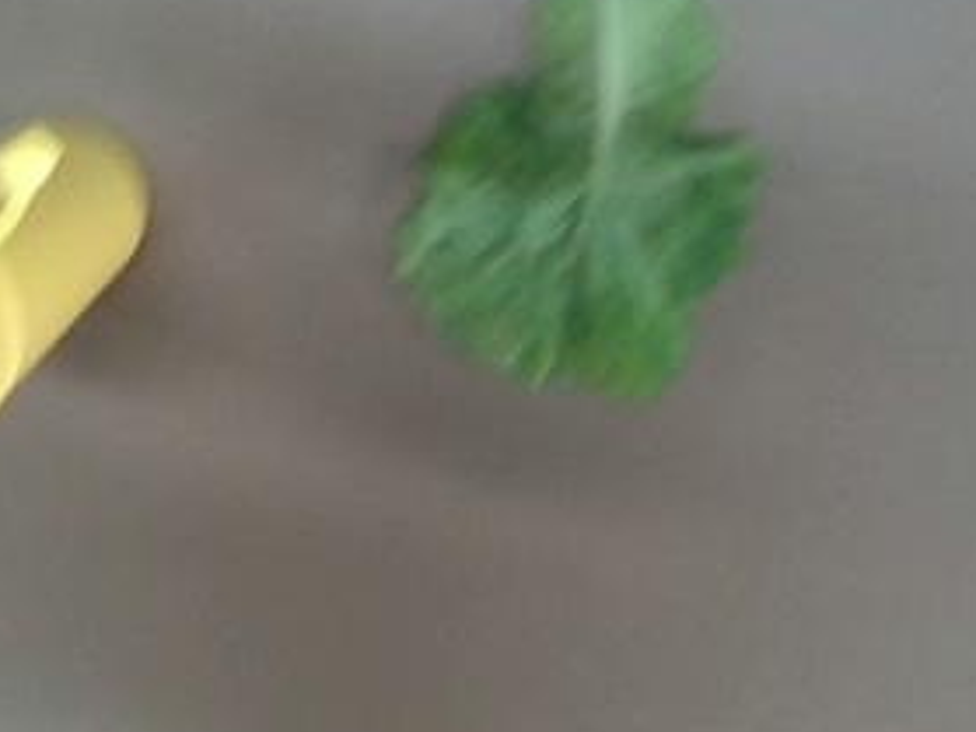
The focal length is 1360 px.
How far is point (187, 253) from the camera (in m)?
0.494
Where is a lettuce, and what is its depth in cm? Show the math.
Location: (582, 201)
Opposite edges: (480, 90), (744, 234)
Span in pixels = √((744 - 480)² + (234 - 90)²) = 301 px
Real span ≈ 10.5 cm
Distance from the camera = focal length · real span / span in pixels = 1360 · 10.5 / 301 = 47.4 cm
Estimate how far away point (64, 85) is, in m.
0.476
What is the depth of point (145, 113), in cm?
47.7
